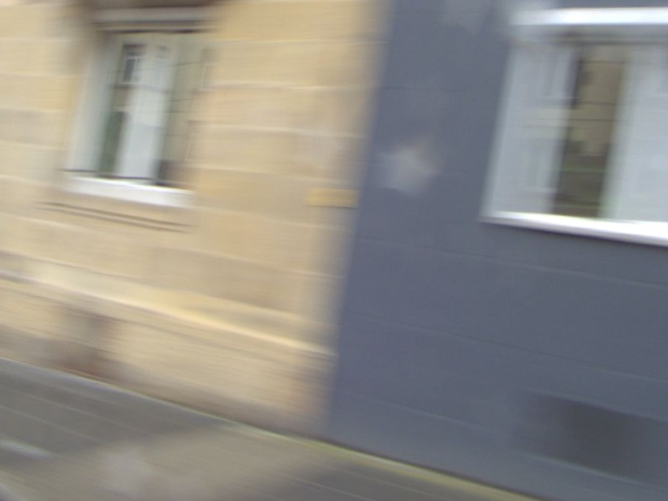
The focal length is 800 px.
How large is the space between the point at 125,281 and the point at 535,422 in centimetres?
406

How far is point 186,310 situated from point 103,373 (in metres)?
1.16

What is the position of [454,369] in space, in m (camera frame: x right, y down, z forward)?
(0.90, 0.86, 6.20)

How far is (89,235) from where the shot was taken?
316 inches

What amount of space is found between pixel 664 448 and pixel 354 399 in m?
2.25

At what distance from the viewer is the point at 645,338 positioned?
5629mm

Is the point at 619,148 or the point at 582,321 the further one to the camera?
the point at 619,148

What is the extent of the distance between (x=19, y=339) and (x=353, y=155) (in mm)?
4160

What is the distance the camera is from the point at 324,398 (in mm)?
6632

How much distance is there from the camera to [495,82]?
632cm

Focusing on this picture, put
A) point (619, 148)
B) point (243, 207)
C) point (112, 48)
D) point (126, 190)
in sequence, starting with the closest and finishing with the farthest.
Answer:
point (243, 207) < point (126, 190) < point (112, 48) < point (619, 148)

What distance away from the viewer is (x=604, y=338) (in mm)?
5757

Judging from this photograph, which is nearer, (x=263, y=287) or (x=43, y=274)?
(x=263, y=287)

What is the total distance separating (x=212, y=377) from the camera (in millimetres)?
7106

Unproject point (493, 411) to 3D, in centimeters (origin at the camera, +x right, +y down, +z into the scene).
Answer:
(115, 114, 603)

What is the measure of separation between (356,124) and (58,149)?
3.52 meters

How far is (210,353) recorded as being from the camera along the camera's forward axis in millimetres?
7122

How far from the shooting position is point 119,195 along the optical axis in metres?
8.23

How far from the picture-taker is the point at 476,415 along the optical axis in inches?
239

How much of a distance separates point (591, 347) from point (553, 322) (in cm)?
30

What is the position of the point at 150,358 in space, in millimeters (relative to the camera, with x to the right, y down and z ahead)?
(-1749, 986, 7451)

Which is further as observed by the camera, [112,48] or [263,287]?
[112,48]

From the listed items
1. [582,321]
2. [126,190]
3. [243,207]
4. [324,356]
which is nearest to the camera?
[582,321]
